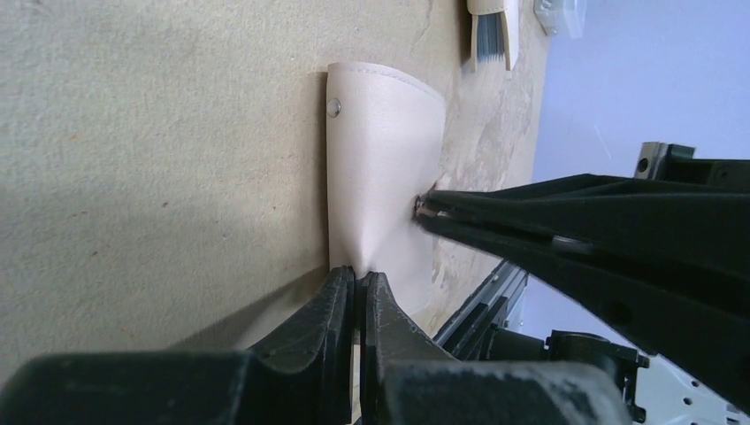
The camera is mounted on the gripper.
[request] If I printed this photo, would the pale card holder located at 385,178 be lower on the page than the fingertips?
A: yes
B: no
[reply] B
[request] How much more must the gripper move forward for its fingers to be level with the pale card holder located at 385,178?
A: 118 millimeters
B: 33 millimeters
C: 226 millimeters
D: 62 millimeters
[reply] B
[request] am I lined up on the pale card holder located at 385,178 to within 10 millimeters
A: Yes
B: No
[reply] B
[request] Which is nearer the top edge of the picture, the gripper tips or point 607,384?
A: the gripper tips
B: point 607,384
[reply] A
